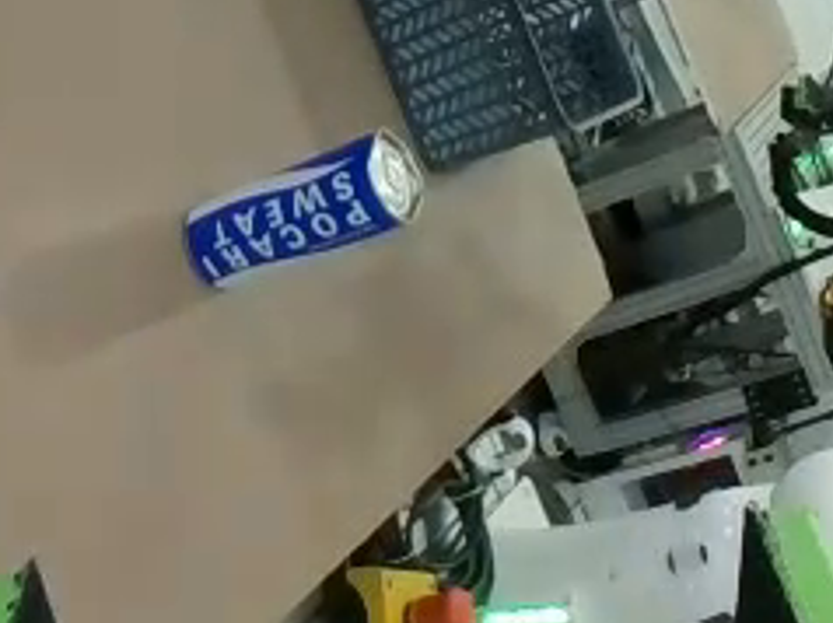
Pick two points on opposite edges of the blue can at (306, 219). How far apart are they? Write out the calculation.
Physical size ≈ 4.8 cm
Edges: (286, 173), (321, 253)
Apparent size = √((321 − 286)² + (253 − 173)²) = 87 px
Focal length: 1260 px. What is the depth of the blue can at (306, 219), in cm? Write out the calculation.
Depth = focal length × physical size ÷ apparent size = 1260 × 4.8 ÷ 87 = 69.5 cm
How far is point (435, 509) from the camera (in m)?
1.07
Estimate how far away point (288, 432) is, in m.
0.75
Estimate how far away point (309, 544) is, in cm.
72.6
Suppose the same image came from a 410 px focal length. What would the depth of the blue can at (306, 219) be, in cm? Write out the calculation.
Depth = focal length × physical size ÷ apparent size = 410 × 4.8 ÷ 87 = 22.6 cm
